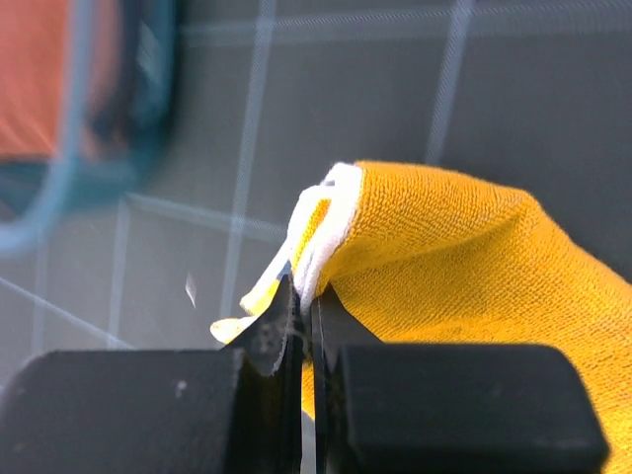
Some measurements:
What's the distance from my viewpoint to point (217,104)?
A) 0.154 meters B) 0.225 meters
Answer: B
Next: depth of point (136,47) minus depth of point (567,384).
A) 0.736 meters B) 0.177 meters C) 0.361 meters
Answer: B
Who's farther from the camera here, point (602,256) or point (227,436)?
A) point (602,256) B) point (227,436)
Answer: A
depth of point (427,323)
A) 0.109 meters B) 0.155 meters
Answer: B
